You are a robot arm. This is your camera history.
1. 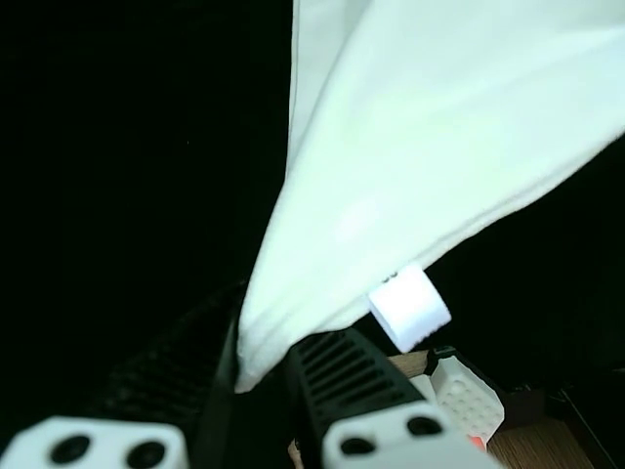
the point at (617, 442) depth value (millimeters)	261
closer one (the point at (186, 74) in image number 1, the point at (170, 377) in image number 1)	point at (170, 377) in image number 1
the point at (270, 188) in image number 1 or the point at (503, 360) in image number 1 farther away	point at (503, 360) in image number 1
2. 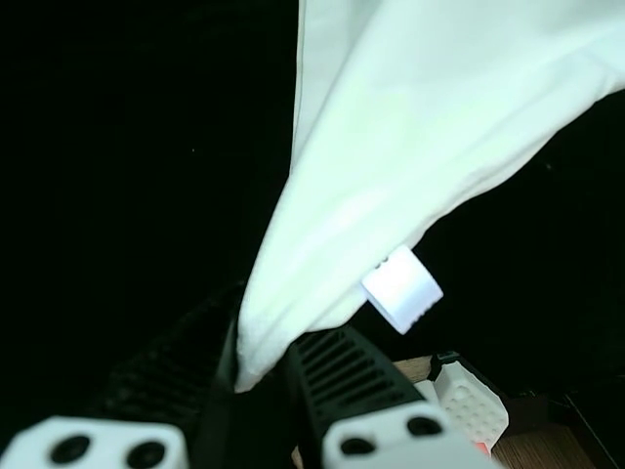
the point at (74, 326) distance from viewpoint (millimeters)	237
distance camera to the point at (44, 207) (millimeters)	209
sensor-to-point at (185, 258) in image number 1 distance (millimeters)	218
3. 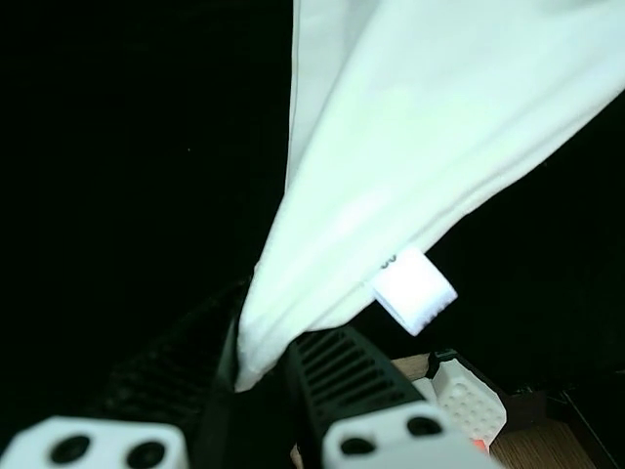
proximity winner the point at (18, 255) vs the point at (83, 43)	point at (83, 43)
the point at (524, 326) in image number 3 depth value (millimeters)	253
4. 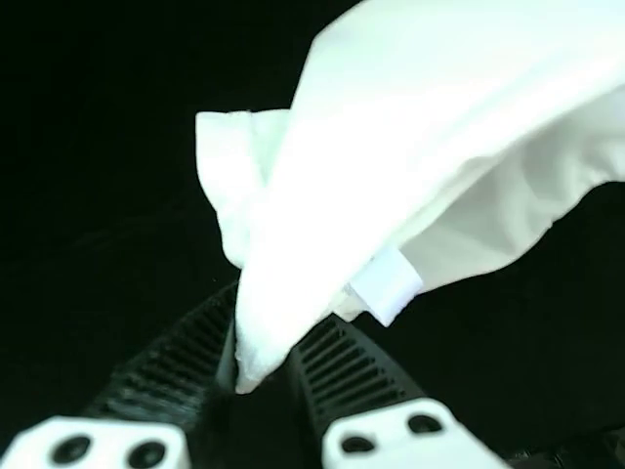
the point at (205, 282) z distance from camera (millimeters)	257
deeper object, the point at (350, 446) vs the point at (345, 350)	point at (345, 350)
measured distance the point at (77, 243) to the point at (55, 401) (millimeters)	110
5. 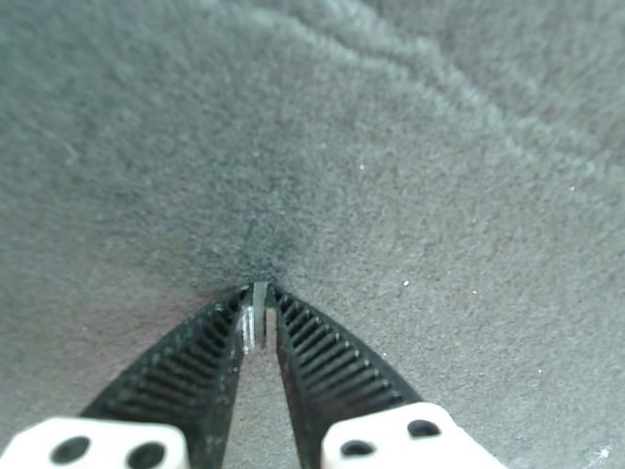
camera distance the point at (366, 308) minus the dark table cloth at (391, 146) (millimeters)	35
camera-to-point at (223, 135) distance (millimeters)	109
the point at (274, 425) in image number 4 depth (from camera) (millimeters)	289
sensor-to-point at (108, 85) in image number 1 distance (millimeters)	184
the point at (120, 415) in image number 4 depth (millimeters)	78
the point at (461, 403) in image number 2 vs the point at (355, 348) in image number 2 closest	point at (355, 348) in image number 2
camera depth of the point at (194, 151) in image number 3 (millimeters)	198
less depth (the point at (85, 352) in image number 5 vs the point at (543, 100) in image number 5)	point at (543, 100) in image number 5
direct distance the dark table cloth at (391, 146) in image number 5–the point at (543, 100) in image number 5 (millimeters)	39
